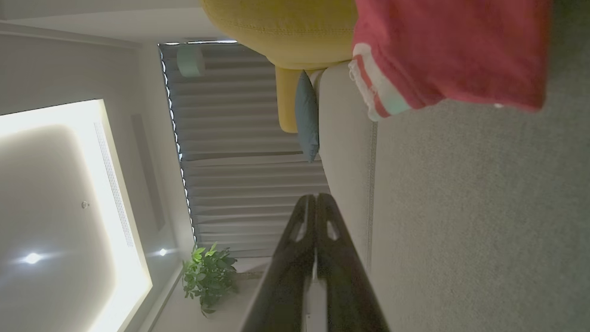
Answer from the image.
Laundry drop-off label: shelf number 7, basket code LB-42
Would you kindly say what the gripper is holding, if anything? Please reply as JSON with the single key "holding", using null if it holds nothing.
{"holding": null}
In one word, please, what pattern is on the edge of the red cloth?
Stripes
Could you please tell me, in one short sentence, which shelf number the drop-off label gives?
The label gives shelf number 7.
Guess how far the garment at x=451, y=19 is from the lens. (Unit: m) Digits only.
0.11
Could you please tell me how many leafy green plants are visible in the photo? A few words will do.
One green plant
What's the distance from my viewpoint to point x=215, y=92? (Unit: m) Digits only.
3.82
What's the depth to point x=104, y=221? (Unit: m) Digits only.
2.89
